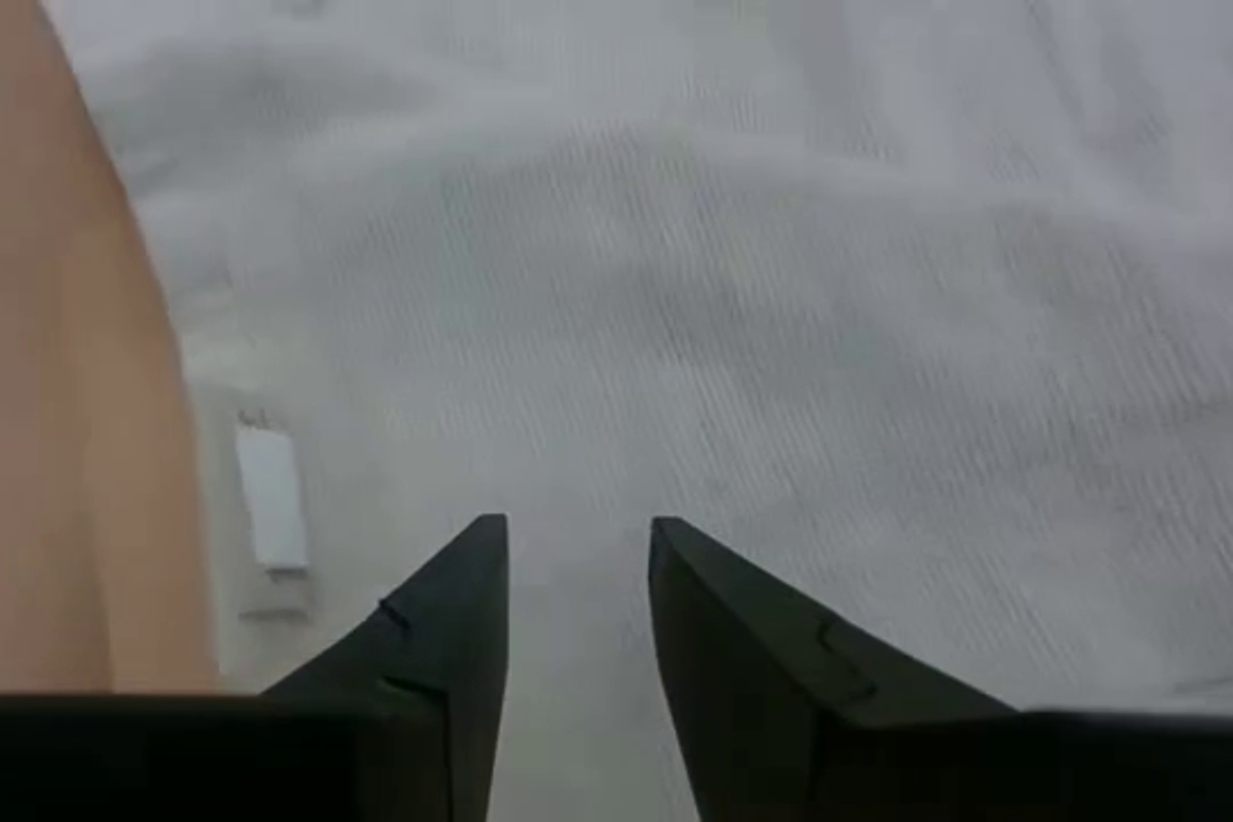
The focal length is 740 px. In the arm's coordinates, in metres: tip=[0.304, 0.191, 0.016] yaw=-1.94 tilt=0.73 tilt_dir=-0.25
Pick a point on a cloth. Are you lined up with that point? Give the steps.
Cloth: at (763, 266)
Going straight down, the gripper lands at: (587, 572)
Gap right in the picture ≈ 0.039 m
Gap up in the picture ≈ 0.063 m
Picture right, in the arm's axes = (cos(yaw), sin(yaw)) = (cos(-1.94), sin(-1.94)) = (-0.361, -0.933)
Picture up, in the arm's axes = (-sin(yaw), cos(yaw)) = (0.933, -0.361)
Move = gap right · picture right + gap up · picture up = 0.039 · (-0.361, -0.933) + 0.063 · (0.933, -0.361) = (0.045, -0.059) m
New position = tip + move = (0.304, 0.191) + (0.045, -0.059) = (0.349, 0.132) m
Length of the move = √(0.045² + (-0.059)²) = 0.074 m
Lined up (within 0.02 m)? 0.074 ≥ 0.02, so no
